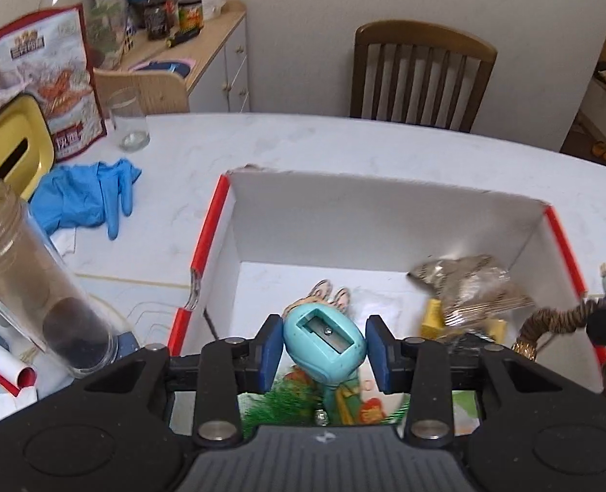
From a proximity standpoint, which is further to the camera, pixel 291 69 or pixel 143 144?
pixel 291 69

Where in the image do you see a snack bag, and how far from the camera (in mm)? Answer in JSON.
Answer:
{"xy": [47, 74], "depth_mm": 364}

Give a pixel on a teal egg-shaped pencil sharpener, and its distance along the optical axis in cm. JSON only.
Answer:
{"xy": [326, 343], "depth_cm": 14.3}

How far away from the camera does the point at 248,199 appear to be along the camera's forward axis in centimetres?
29.2

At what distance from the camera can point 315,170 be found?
1.467ft

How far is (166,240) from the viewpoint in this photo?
0.37 metres

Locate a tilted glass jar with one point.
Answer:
[32, 292]

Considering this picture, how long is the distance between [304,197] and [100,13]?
2.269 ft

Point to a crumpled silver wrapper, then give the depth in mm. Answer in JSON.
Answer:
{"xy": [469, 282], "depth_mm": 275}

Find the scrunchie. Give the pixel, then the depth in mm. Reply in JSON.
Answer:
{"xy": [551, 321], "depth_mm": 142}

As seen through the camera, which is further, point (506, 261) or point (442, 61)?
point (442, 61)

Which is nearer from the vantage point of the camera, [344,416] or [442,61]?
[344,416]

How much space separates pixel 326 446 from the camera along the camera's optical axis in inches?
2.14

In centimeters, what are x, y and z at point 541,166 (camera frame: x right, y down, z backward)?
(37.9, -12.5, -48.1)

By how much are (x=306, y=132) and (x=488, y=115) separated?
98.6 cm

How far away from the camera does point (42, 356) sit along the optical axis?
27.1 cm

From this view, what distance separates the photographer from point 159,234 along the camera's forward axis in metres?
0.37

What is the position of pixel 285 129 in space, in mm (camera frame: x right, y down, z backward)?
(-27, -167, -505)

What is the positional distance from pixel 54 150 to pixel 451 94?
1.11m

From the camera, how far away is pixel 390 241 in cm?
31.5

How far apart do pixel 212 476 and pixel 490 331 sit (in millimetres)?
266

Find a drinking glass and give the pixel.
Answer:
[129, 122]

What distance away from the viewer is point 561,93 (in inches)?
40.57
